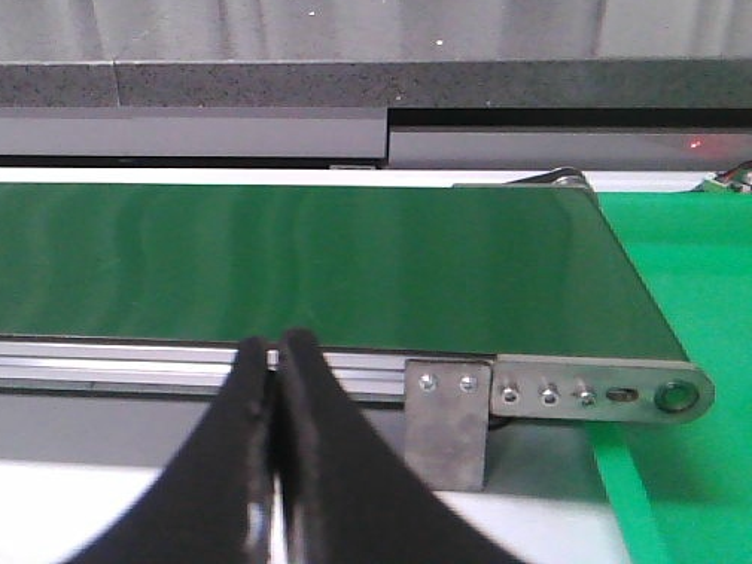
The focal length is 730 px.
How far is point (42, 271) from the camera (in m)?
0.36
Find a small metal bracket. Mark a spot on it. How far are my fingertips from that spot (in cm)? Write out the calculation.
Where the fingertips would meet: at (285, 389), depth ≈ 11.7 cm
Small metal bracket: at (445, 392), depth ≈ 29.3 cm
Ahead = object depth − fingertip depth = 29.3 − 11.7 = 17.6 cm
Right of the fingertips ≈ 6.5 cm
Down from the fingertips ≈ 4.9 cm
Distance = √(ahead² + right² + down²) = √(17.6² + 6.5² + 4.9²) = 19.4 cm
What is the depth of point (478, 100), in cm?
56.6
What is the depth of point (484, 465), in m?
0.33
